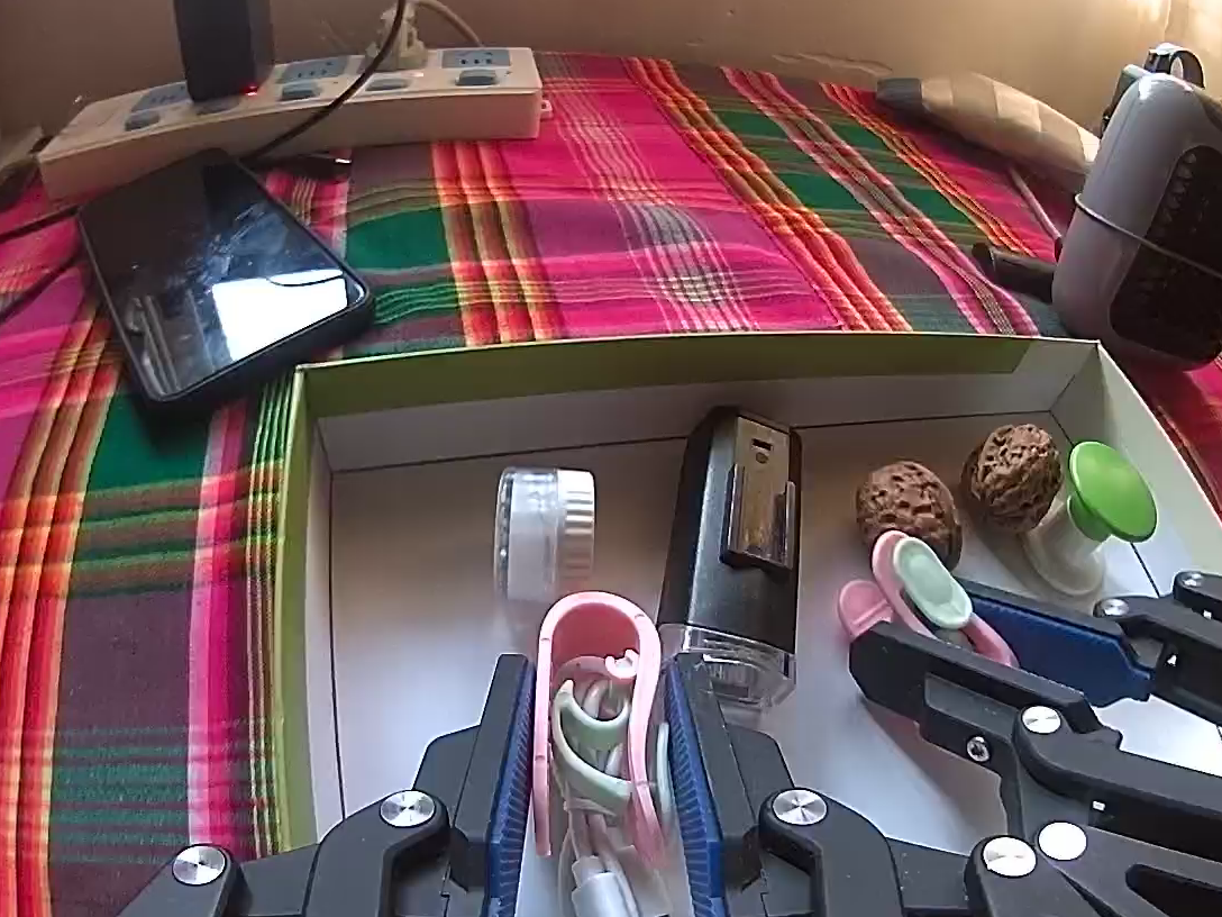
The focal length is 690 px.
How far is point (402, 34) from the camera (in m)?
0.269
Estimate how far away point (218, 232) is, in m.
0.207
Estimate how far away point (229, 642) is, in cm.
13.3
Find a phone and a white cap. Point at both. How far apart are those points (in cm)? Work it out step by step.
Phone: pixel (220, 291), depth ≈ 18.8 cm
White cap: pixel (545, 519), depth ≈ 12.9 cm
Difference in the image plane ≈ 12.9 cm
Depth difference = 18.8 - 12.9 = 5.9 cm
Straight-line distance = sqrt(difference in the image plane^2 + depth difference^2) = sqrt(12.9^2 + 5.9^2) = 14.2 cm
